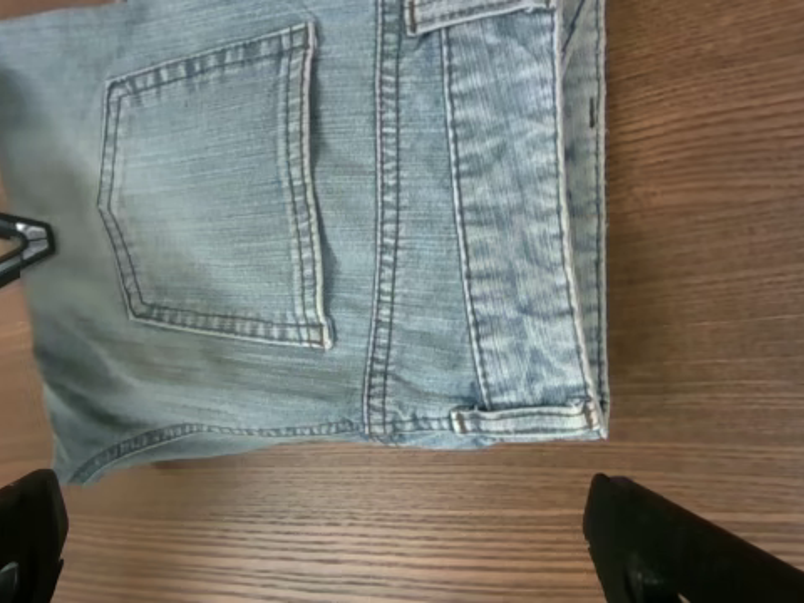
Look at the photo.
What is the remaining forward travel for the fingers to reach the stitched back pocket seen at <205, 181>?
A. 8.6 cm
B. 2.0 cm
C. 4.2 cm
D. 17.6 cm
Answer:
D.
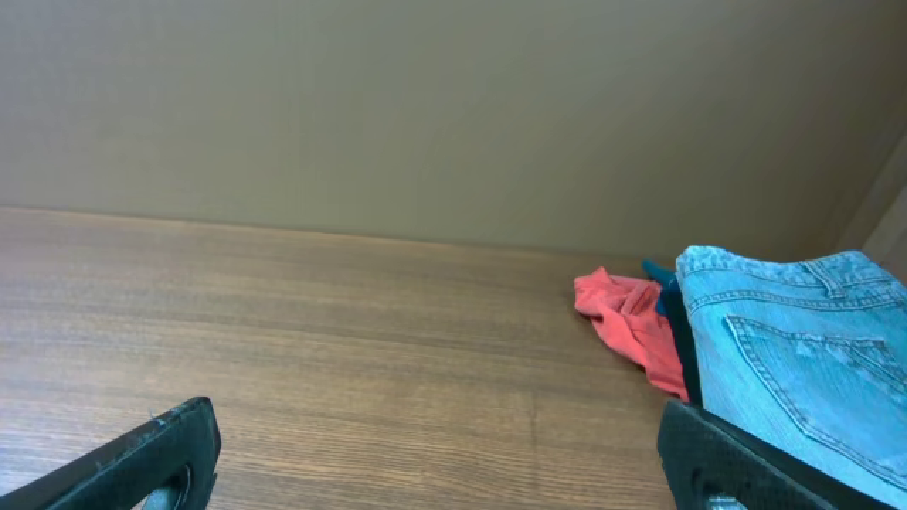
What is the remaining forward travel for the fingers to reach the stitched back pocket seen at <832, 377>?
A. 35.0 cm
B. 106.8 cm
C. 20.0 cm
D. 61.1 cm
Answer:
C.
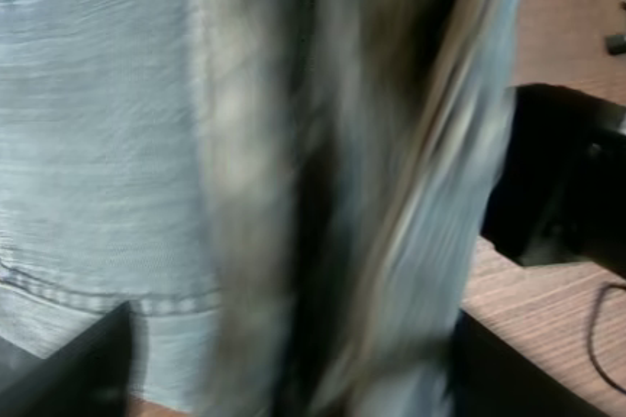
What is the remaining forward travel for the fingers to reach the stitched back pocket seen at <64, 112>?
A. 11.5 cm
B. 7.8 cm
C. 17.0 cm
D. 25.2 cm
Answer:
A.
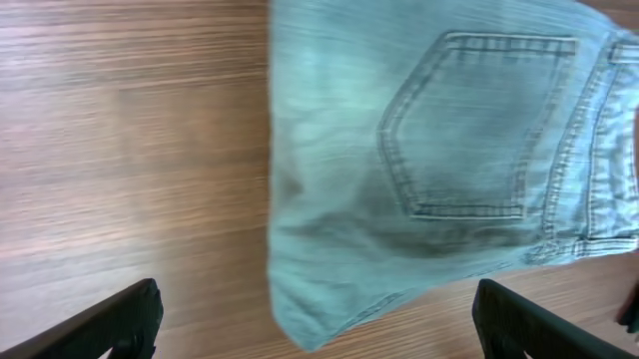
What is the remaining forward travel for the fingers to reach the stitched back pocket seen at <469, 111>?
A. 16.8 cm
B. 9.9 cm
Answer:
A.
